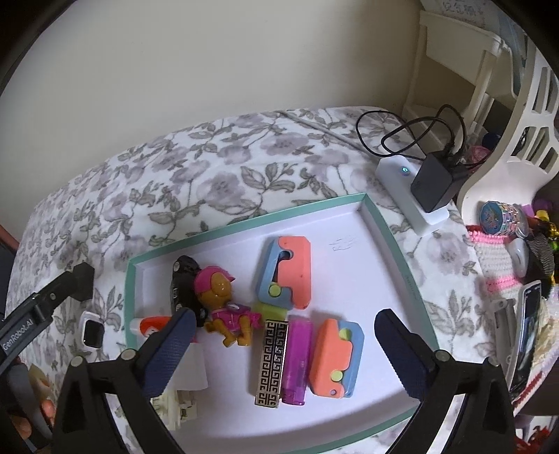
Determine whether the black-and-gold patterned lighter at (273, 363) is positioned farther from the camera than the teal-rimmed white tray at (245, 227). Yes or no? no
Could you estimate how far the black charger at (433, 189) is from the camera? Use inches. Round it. 7 in
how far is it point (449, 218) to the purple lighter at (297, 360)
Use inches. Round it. 11 in
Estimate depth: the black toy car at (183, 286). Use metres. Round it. 0.19 m
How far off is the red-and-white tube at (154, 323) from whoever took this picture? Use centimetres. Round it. 16 cm
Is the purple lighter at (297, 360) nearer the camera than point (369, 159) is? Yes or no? yes
